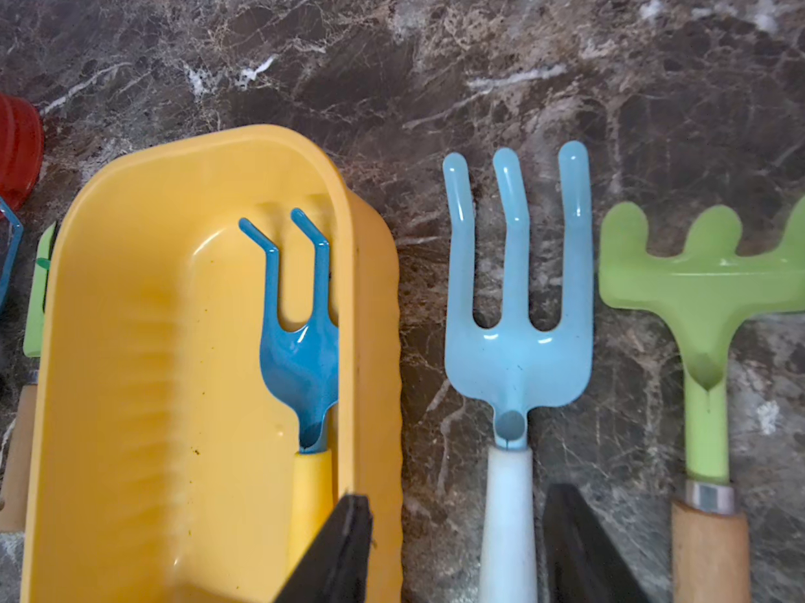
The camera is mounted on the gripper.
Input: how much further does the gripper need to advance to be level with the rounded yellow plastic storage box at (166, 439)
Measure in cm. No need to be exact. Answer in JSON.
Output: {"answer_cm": 11}
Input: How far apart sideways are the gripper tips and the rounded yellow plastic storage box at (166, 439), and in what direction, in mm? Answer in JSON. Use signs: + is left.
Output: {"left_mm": 150}
